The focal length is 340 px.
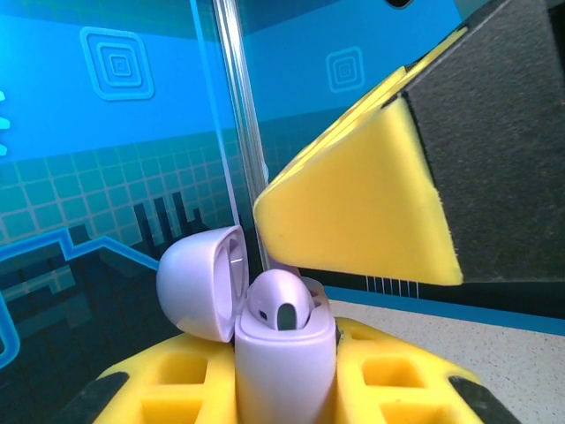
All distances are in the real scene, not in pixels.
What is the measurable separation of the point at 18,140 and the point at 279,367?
56.3 cm

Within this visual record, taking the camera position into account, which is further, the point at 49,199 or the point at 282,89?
the point at 282,89

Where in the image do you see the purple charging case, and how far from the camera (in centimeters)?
[282, 362], 6.2 centimeters

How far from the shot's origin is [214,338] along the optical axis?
0.229ft

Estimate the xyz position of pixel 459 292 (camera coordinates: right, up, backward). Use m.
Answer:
(0.347, -0.159, -0.669)

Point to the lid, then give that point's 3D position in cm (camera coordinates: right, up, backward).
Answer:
(199, 283), at (-1.7, -1.4, -6.8)

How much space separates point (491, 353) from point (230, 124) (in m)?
0.671

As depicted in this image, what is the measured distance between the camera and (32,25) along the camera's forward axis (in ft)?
1.593

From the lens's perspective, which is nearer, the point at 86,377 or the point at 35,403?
the point at 35,403

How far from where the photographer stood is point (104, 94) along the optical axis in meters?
0.568

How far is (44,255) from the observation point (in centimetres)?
49.6

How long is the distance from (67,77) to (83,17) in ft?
0.346

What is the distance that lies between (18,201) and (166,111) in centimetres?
29.9

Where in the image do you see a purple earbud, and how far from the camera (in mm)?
(281, 305), 66 mm

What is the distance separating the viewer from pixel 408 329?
61.3 centimetres

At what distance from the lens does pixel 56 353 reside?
1.664 feet

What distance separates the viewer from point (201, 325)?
2.74 inches

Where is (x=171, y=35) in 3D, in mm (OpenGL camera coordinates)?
(-219, 347, -673)

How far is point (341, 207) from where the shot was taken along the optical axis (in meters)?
0.064

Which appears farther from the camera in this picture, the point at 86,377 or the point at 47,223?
the point at 86,377
